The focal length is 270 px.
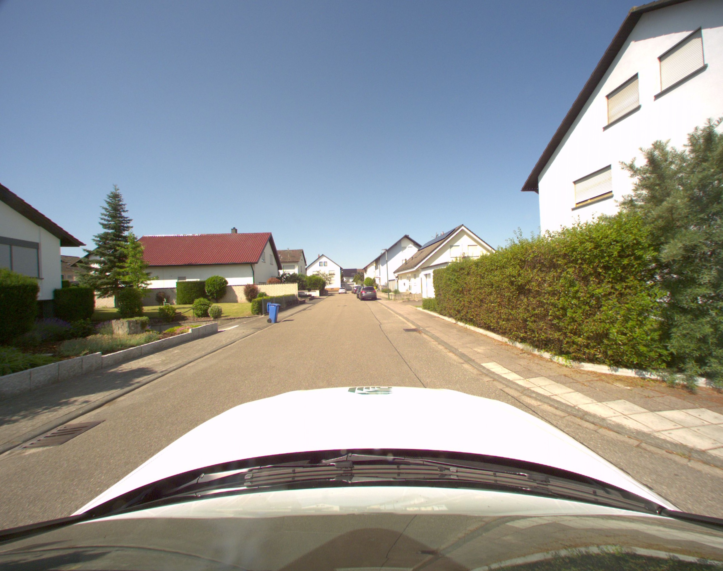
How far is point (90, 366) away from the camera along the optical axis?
5.39 metres

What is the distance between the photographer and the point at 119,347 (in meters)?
6.72

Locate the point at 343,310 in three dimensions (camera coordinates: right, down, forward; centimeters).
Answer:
(-144, 165, 1685)

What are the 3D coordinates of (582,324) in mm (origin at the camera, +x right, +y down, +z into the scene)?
(3390, 624, 4241)

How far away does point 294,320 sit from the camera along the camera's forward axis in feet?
42.5

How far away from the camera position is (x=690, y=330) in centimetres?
349

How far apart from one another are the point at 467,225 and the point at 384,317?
20519 mm

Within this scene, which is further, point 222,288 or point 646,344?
point 222,288

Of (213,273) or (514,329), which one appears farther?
(213,273)

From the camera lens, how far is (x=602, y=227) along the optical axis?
396cm

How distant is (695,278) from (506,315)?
10.00ft

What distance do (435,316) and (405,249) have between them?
45.8 m

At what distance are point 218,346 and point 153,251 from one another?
2910 cm

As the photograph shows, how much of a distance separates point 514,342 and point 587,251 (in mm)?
2840

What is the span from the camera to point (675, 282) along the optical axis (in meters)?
3.60

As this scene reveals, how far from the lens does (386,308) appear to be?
17889mm

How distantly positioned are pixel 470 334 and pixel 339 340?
3.70 metres

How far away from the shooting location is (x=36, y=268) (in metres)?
12.5

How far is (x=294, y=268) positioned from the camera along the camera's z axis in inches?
2294

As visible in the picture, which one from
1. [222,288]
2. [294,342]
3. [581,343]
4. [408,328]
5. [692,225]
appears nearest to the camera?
[692,225]

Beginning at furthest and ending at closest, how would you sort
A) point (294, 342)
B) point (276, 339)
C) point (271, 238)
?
point (271, 238) → point (276, 339) → point (294, 342)

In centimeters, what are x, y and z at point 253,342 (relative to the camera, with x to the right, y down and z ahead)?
(-339, 173, 808)

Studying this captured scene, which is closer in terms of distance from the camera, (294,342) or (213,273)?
(294,342)
